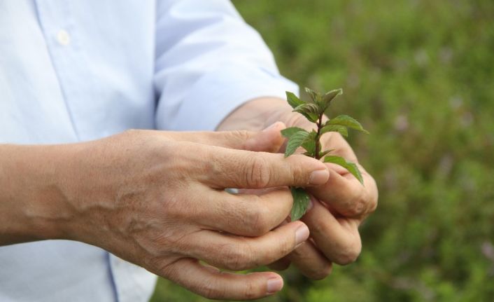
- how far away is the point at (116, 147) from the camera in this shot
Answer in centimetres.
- about 61.5 cm
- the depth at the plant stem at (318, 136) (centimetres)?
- about 65.8 cm
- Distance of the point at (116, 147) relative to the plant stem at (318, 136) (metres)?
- about 0.140 m
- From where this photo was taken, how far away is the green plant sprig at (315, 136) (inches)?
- about 25.9 in
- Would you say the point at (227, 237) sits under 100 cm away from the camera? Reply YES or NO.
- YES
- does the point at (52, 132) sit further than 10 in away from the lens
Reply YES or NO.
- YES
